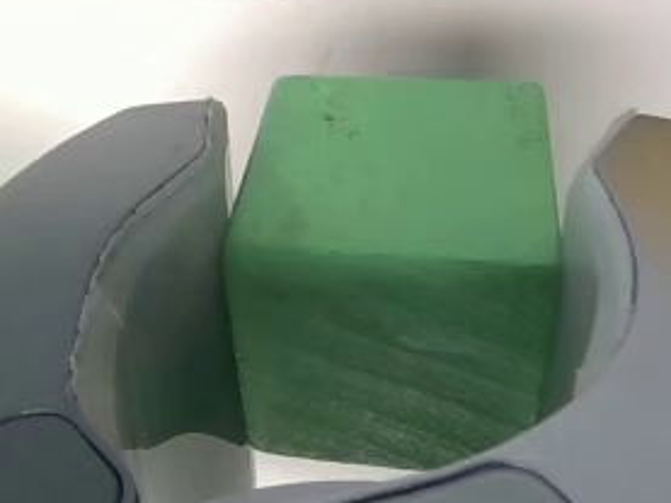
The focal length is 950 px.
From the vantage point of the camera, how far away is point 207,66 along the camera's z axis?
283 millimetres

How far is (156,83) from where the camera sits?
287 millimetres

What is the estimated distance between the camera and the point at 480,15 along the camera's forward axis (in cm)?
27.4

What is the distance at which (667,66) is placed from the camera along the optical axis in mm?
283

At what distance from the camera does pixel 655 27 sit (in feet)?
0.906

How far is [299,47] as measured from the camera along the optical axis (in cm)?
28.0

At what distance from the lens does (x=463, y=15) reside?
0.274 m

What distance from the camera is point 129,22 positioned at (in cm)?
27.6

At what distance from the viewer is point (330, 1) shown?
10.70 inches
